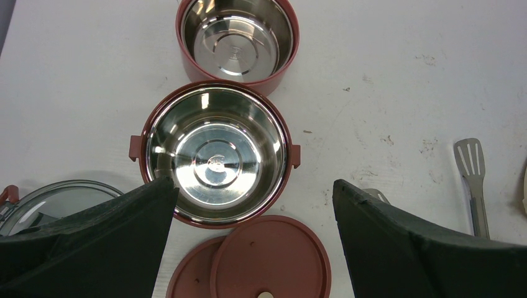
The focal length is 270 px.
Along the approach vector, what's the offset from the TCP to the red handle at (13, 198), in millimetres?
Approx. 49 millimetres.
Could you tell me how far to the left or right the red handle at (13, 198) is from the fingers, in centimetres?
Left 24.6 centimetres.
